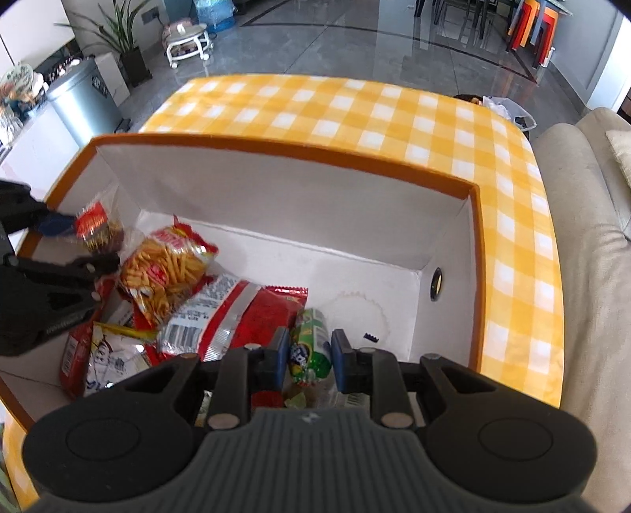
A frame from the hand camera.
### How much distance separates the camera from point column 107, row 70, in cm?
93.6 cm

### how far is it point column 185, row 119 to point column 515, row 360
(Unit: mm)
469 mm

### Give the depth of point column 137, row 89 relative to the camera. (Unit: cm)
117.1 cm

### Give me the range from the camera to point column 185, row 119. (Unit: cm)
34.4 cm

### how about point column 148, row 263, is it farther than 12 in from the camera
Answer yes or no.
no

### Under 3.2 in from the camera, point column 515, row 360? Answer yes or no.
no

